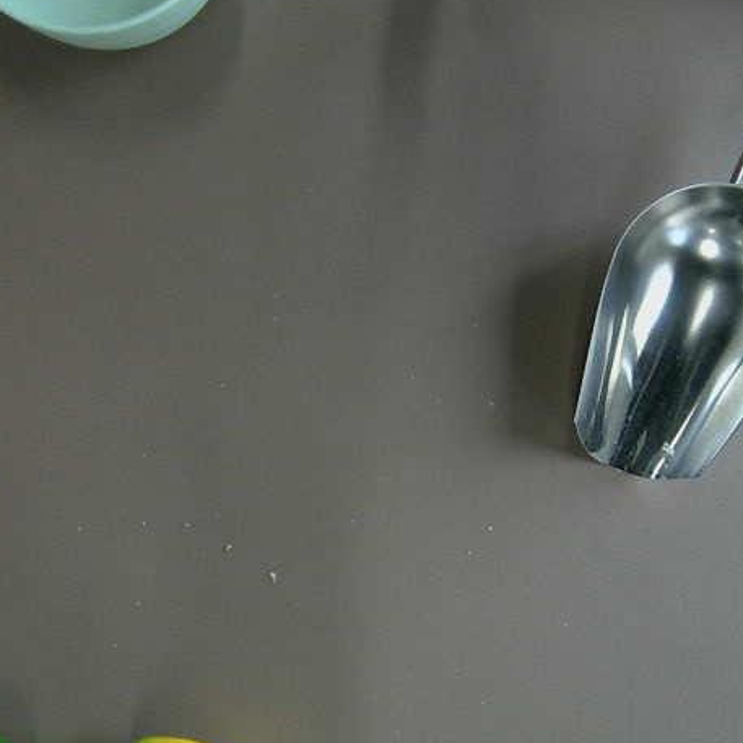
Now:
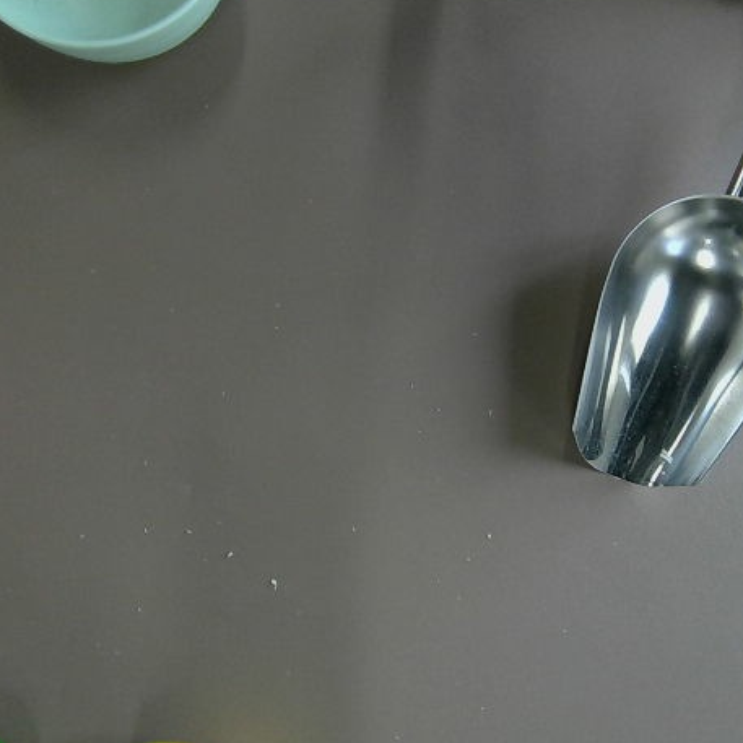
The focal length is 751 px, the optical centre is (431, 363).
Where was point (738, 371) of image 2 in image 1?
[742, 362]
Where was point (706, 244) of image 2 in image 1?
[709, 234]
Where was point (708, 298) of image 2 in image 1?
[711, 288]
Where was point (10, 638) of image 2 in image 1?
[7, 631]
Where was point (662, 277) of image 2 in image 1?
[665, 267]
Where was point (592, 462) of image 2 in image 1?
[594, 454]
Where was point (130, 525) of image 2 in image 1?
[128, 518]
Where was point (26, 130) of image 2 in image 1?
[21, 119]
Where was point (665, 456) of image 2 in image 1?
[668, 448]
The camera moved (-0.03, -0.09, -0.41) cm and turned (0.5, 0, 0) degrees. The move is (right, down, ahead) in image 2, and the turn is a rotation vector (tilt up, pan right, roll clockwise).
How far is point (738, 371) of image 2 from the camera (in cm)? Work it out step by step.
In image 1: (742, 362)
Lens distortion: small
Without the rotation = (742, 362) rotated by (-0.5, 0, 0) degrees = (742, 369)
Disparity in x = 742 - 738 = 4 px, too small to triangulate
Estimated depth ≈ 37.3 cm
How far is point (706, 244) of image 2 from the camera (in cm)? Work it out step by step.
In image 1: (709, 234)
Lens distortion: small
Without the rotation = (709, 234) rotated by (-0.5, 0, 0) degrees = (709, 241)
Disparity in x = 709 - 706 = 3 px, too small to triangulate
Estimated depth ≈ 37.6 cm
